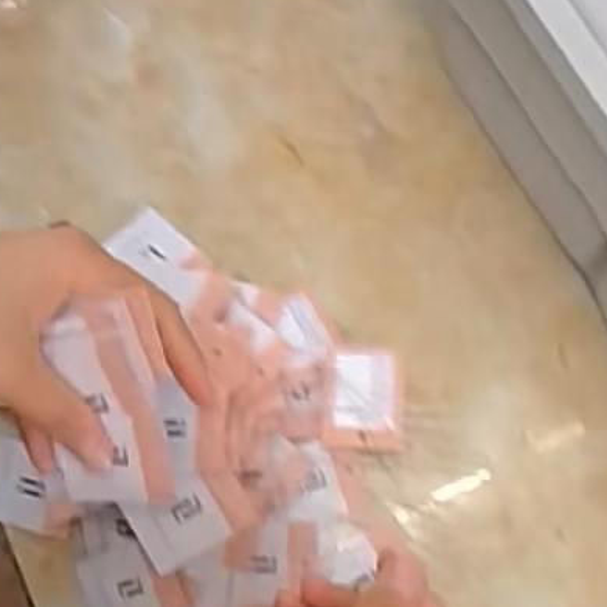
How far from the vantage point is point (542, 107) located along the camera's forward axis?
42.0 cm

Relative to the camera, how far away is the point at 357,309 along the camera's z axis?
44.3cm

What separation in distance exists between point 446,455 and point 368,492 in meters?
0.04

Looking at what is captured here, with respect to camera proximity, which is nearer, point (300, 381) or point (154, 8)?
point (300, 381)

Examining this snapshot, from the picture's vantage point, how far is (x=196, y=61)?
1.621 ft

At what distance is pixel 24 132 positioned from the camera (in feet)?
1.58

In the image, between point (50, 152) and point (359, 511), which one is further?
point (50, 152)

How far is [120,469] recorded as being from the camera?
34.7 cm

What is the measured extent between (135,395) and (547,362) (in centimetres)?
20.6

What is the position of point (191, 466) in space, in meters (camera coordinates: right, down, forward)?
(-0.048, 0.069, 0.375)

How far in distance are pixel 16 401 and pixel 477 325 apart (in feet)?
0.74

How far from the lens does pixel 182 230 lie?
46.6 centimetres

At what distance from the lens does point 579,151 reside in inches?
16.04

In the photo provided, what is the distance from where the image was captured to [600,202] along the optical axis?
40.6cm

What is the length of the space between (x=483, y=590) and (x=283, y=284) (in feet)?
0.57

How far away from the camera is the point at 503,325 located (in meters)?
0.44

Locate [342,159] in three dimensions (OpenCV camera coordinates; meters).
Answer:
(0.020, -0.075, 0.474)

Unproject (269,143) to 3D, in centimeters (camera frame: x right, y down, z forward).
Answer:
(-1.8, -8.4, 48.0)

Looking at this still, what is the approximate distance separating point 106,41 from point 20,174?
0.09 m

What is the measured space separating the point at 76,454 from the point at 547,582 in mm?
220
